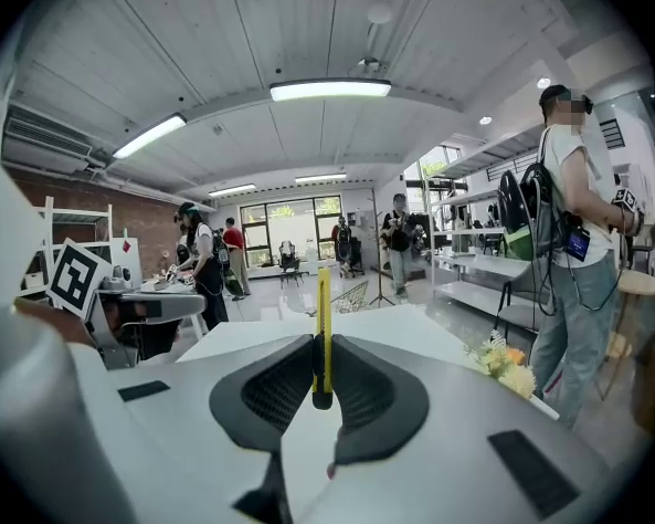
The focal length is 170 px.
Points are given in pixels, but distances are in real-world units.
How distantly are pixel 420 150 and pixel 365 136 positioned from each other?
1.235 meters

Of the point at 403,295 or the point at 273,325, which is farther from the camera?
the point at 403,295

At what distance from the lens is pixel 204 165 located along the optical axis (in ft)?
8.627

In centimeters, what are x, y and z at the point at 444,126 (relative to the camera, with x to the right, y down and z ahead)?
(193.3, -221.6, 195.1)

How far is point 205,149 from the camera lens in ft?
7.105

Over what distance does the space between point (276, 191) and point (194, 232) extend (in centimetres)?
354.2

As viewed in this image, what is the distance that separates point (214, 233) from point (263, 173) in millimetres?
2305

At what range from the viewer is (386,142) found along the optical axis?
109.97 inches

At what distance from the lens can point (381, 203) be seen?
508.3cm

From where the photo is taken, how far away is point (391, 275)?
3.787 meters

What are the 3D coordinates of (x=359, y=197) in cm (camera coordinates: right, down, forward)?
(96.9, -194.9, 480.3)

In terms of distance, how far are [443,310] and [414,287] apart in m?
1.019

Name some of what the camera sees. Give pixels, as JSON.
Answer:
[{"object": "yellow utility knife", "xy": [321, 329]}]

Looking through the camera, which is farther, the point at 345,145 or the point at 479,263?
the point at 345,145

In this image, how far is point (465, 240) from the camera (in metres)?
2.265

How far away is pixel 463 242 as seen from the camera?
7.466 feet

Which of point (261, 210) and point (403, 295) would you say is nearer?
point (403, 295)

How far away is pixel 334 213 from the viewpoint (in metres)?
4.794
